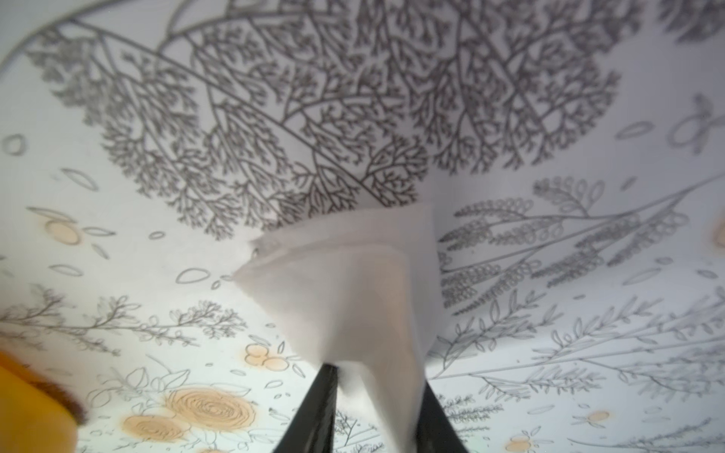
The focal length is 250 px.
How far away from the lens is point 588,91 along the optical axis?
0.049 metres

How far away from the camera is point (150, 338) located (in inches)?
3.55

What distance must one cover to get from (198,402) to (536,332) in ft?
0.465

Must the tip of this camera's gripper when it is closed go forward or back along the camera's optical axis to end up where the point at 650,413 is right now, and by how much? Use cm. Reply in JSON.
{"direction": "forward", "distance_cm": 2.1}

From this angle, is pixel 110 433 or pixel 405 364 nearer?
pixel 405 364

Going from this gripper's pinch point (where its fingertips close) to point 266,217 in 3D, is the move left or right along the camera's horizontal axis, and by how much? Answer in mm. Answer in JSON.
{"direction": "left", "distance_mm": 26}

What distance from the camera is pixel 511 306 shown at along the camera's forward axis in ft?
0.262

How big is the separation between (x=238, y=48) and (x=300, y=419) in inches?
3.21

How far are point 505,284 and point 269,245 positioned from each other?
6.9 centimetres

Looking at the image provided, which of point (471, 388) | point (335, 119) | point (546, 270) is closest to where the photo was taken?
point (335, 119)

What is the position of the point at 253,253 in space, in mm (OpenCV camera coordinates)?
(-31, 6, 70)

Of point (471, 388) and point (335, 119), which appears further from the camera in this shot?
point (471, 388)

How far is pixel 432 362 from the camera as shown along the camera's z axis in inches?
3.79

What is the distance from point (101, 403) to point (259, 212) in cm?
13.0

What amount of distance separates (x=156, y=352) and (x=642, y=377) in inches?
7.40

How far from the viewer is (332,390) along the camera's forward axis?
0.086 meters

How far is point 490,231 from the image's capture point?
66 mm

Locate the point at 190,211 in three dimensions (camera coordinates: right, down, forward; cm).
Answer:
(-4.4, -0.4, 6.3)

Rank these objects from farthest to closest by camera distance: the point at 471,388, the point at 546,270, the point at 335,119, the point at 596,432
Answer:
the point at 596,432 > the point at 471,388 > the point at 546,270 > the point at 335,119

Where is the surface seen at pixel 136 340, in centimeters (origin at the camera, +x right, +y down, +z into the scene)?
(-8.2, 3.7, 9.1)

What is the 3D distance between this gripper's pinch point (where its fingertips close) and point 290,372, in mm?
31

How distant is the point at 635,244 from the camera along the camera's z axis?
67 mm

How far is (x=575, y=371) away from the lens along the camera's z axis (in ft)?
0.323

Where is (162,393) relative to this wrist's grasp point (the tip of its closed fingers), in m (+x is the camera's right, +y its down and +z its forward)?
(-0.089, 0.016, 0.014)

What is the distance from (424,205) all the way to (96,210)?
82 millimetres

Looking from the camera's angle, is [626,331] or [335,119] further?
[626,331]

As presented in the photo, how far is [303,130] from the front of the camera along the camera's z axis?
5.3 centimetres
